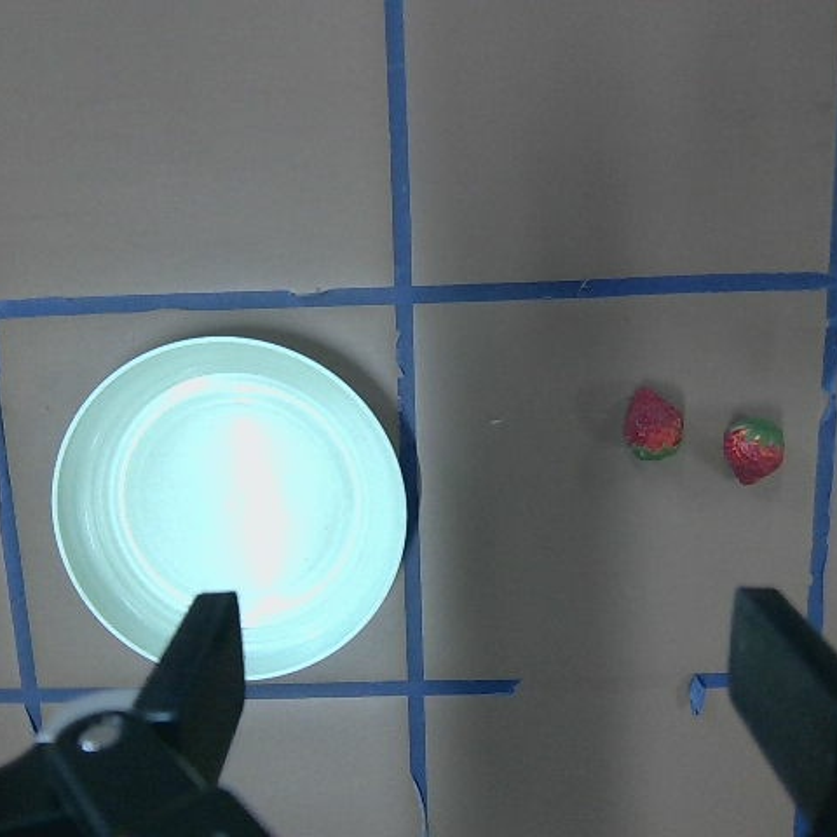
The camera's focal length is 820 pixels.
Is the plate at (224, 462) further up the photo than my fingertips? yes
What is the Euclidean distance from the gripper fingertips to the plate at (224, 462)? 13.0 in
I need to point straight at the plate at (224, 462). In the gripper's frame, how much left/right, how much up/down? 5.2 in to the left, 2.0 in down
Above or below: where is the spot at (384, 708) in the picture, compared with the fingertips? below
